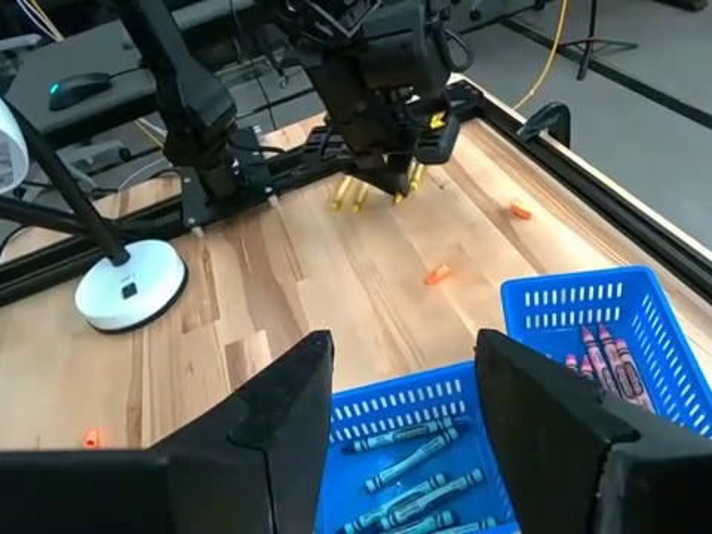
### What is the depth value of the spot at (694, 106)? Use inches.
Somewhere near 74.7 inches.

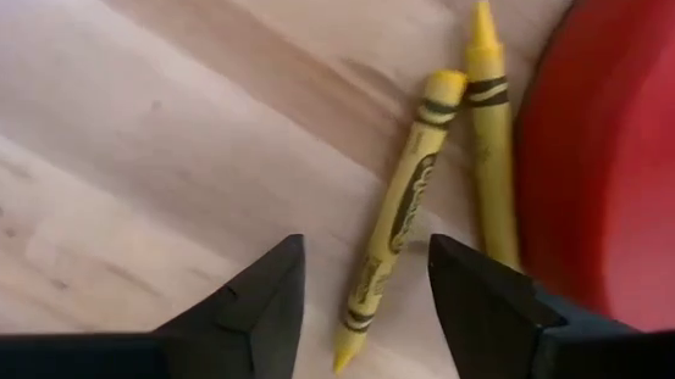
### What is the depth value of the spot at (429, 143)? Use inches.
Somewhere near 4.0 inches.

